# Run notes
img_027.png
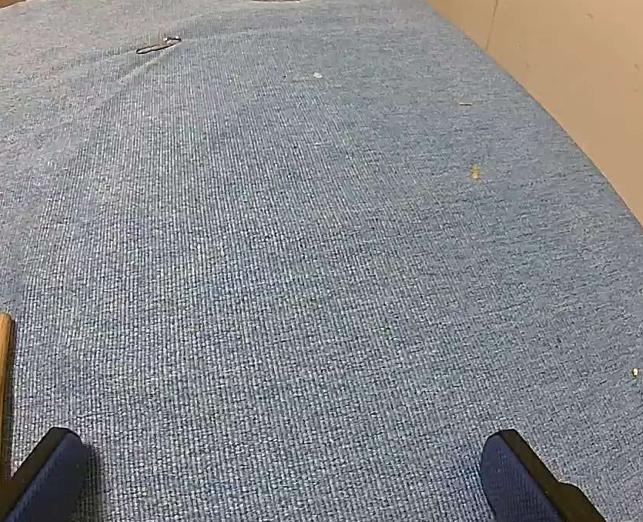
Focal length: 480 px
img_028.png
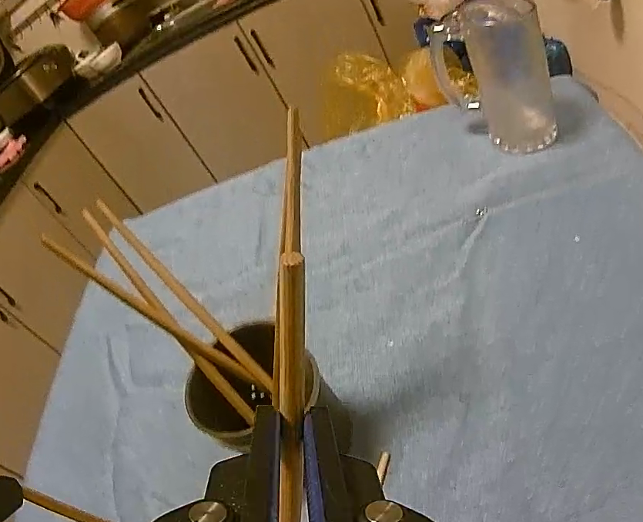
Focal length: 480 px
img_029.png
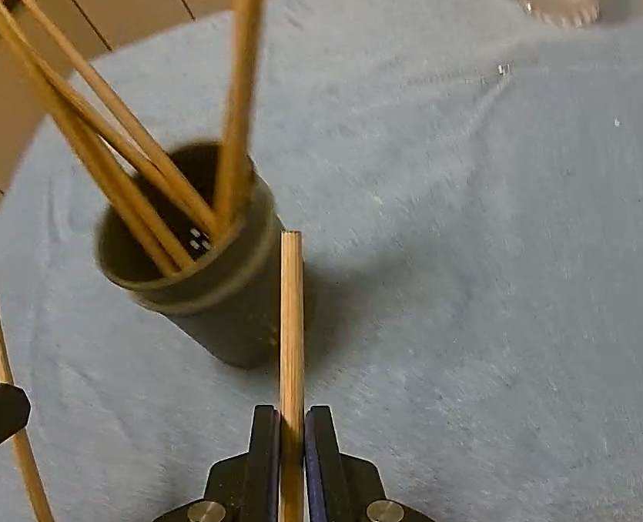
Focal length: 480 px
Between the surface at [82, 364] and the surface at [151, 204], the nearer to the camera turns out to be the surface at [151, 204].
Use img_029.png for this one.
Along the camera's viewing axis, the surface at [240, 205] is 18 centimetres out.
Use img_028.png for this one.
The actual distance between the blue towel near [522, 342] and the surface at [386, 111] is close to 50 centimetres.
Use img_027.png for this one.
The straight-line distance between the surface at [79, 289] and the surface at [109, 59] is 17 centimetres.
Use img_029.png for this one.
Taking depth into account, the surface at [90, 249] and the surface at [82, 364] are 10 centimetres apart.
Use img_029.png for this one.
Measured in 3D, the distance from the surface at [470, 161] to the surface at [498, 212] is 4 centimetres.
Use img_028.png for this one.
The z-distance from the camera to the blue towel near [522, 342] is 32 centimetres.
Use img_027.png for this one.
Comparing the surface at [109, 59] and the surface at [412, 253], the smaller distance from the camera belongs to the surface at [412, 253].
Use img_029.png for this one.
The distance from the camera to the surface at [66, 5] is 123 centimetres.
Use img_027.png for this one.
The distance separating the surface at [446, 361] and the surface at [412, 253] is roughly 4 centimetres.
